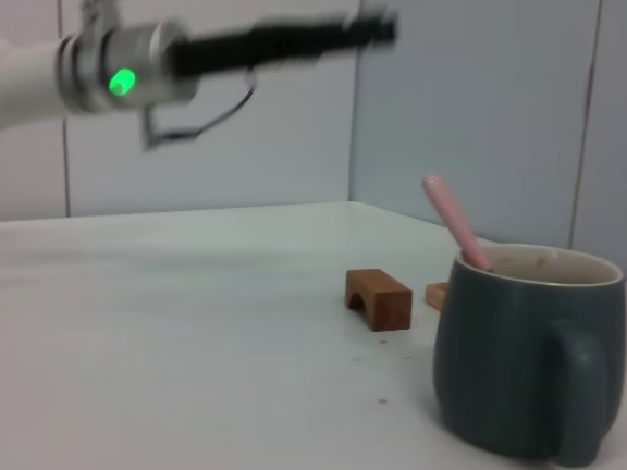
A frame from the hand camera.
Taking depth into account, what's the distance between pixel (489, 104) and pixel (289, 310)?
roughly 41.1 centimetres

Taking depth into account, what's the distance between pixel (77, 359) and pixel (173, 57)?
roughly 22.1 centimetres

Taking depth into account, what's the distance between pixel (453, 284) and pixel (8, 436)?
roughly 22.5 centimetres

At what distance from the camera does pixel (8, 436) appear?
Depth: 31.6 centimetres.

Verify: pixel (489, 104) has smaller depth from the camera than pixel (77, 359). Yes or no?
no

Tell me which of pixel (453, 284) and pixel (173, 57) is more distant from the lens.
Pixel (173, 57) is more distant.

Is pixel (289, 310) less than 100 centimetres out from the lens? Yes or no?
yes

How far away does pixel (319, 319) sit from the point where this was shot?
49.2 centimetres from the camera.

